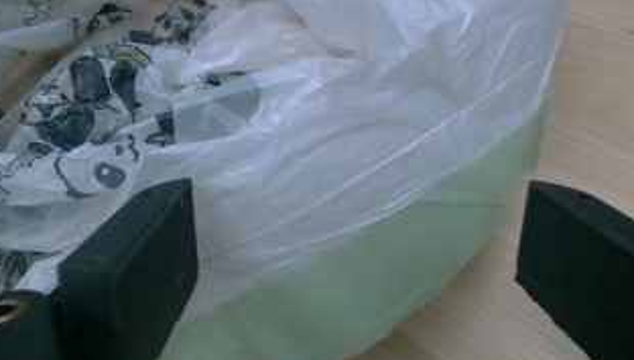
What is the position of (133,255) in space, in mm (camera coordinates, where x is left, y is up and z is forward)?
(27, -11, 66)

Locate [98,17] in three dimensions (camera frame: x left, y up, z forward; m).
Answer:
(0.111, 0.083, 0.222)

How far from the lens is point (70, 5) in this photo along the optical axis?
8.54 inches

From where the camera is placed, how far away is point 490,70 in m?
0.127

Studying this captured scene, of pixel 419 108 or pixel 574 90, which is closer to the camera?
pixel 419 108

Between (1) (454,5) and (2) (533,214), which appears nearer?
(2) (533,214)

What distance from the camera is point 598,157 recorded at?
6.25 inches

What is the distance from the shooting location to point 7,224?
0.130 meters

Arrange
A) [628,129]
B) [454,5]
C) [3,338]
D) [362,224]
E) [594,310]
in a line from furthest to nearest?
[628,129] > [454,5] > [362,224] > [594,310] > [3,338]

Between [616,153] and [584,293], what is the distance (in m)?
0.108

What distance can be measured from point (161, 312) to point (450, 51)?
0.323 ft

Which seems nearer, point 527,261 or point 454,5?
point 527,261

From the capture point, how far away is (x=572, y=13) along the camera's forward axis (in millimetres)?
209

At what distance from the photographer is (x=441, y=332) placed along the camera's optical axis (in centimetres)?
13.1

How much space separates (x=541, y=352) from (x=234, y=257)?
0.091m

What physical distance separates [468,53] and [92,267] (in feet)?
0.359

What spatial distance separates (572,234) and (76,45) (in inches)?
9.32

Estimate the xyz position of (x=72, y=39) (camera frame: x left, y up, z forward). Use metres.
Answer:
(0.123, 0.071, 0.220)

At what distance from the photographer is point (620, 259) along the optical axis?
6.8cm

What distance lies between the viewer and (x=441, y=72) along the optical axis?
0.394 feet

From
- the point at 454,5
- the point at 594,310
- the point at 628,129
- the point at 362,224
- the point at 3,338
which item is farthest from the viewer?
the point at 628,129

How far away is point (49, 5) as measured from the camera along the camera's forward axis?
214 mm
